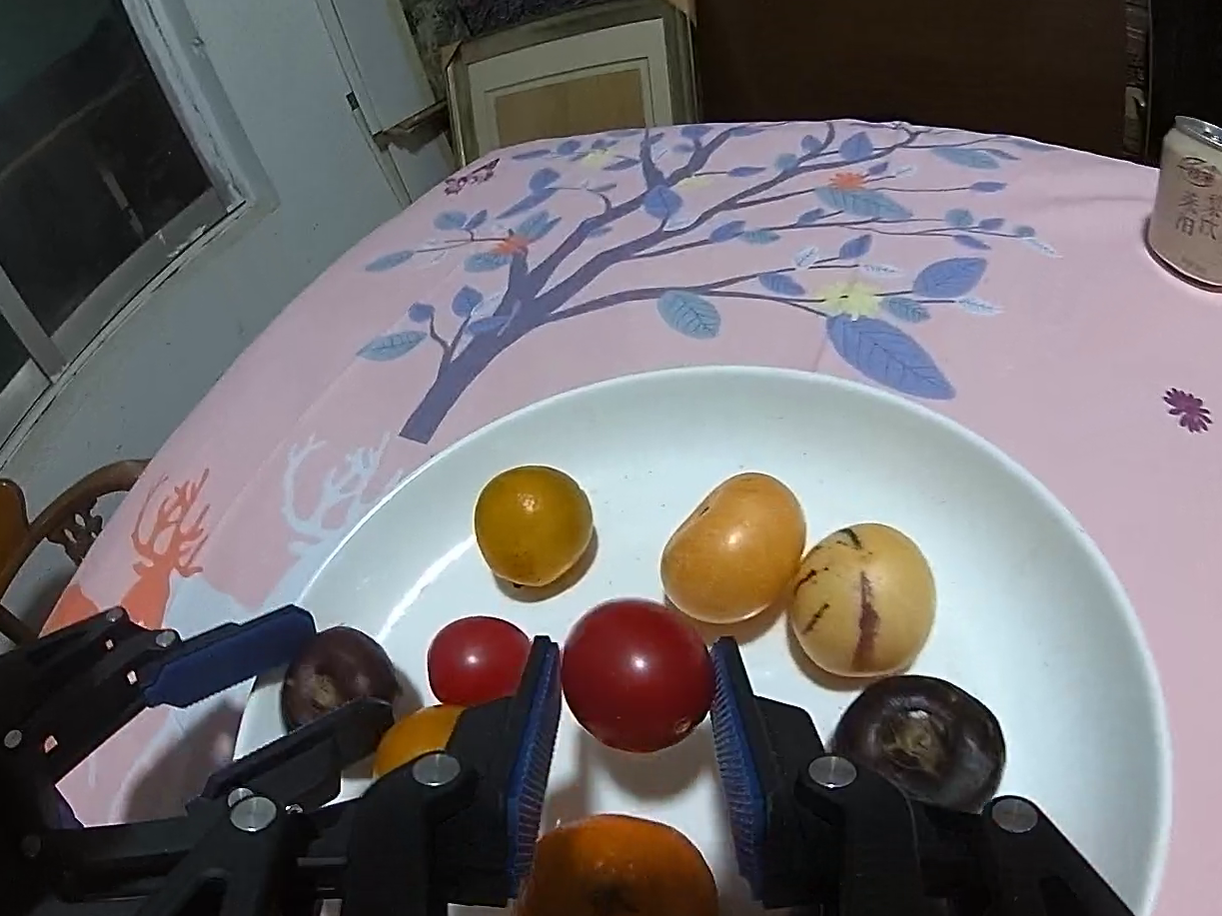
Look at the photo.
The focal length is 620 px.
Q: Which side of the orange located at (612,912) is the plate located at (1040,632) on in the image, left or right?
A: right
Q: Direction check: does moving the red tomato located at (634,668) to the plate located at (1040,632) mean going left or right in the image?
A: right
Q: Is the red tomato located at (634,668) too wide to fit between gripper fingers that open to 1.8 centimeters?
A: Yes.
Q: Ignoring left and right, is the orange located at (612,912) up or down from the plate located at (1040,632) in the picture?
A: down
